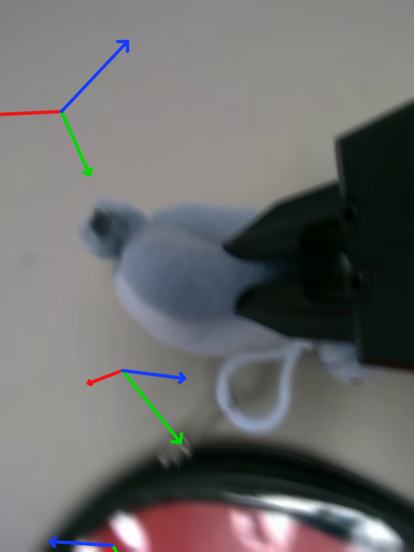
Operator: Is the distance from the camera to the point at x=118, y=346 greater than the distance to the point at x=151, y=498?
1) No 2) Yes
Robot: 2
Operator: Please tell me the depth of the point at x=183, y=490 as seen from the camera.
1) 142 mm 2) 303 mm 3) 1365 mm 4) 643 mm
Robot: 1
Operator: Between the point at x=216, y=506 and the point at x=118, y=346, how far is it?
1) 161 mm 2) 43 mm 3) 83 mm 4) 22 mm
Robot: 3
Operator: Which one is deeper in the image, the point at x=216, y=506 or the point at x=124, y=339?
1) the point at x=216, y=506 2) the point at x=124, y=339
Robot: 2
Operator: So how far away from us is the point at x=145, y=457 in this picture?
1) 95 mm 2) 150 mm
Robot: 2
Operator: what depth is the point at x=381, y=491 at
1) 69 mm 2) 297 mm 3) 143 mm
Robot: 3
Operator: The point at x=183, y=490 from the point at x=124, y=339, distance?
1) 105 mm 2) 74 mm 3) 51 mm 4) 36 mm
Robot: 2
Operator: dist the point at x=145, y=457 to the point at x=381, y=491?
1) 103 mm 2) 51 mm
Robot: 1
